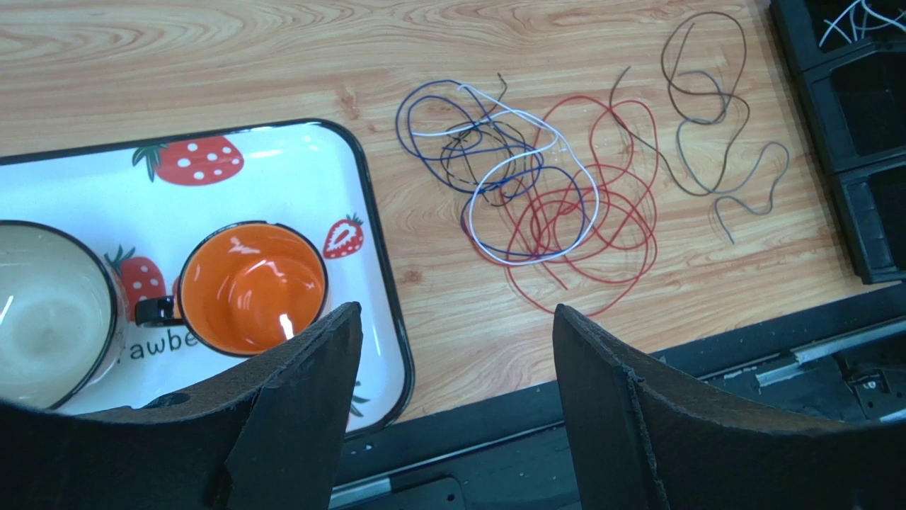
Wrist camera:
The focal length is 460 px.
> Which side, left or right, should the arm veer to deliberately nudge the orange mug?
Left
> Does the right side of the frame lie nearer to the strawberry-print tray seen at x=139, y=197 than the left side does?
No
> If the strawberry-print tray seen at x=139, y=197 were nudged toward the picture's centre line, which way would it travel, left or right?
Right
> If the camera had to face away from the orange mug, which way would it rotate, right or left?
Right
